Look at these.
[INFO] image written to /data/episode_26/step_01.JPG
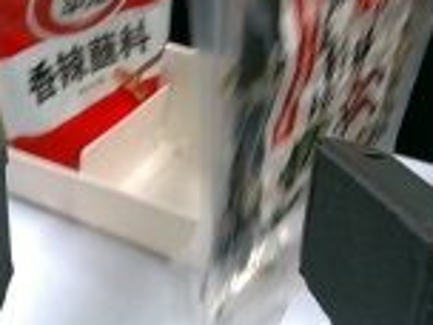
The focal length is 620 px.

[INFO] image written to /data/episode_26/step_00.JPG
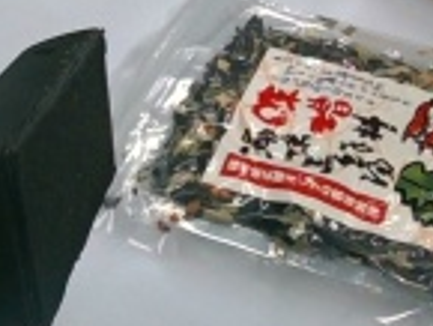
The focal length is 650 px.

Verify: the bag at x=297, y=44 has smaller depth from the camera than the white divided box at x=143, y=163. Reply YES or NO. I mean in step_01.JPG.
YES.

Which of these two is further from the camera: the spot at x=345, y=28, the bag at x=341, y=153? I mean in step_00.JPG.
It's the spot at x=345, y=28.

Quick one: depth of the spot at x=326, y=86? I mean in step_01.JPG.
It's roughly 9.3 in from the lens.

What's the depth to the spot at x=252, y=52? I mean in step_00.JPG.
About 14.0 in.

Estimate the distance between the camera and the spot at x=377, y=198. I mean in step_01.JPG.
Approximately 3.7 in.

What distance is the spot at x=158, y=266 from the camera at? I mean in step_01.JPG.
Around 16.4 in.

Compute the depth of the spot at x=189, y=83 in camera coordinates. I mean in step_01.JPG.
About 19.7 in from the camera.

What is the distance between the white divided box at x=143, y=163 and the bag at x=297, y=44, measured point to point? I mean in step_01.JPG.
The distance is about 12.2 in.

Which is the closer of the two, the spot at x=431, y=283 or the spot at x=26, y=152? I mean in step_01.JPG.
The closer one is the spot at x=431, y=283.

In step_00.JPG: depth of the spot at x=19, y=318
About 3.3 in.

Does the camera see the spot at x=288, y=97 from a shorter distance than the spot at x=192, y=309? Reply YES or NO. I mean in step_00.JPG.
NO.

